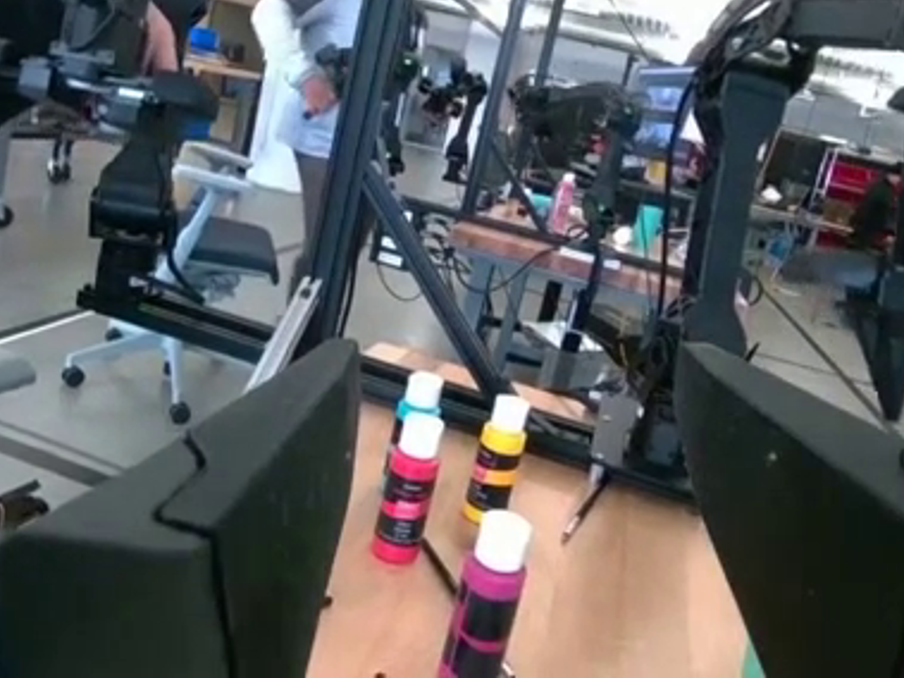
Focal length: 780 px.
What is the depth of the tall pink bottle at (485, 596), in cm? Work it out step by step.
Real size ≈ 3.3 cm
Edges: (458, 590), (519, 604)
Apparent size = √((519 − 458)² + (604 − 590)²) = 63 px
Distance from the camera = focal length × real size ÷ apparent size = 780 × 3.3 ÷ 63 = 40.9 cm
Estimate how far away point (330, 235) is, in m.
0.782
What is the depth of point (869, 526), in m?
0.066
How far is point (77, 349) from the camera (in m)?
2.756
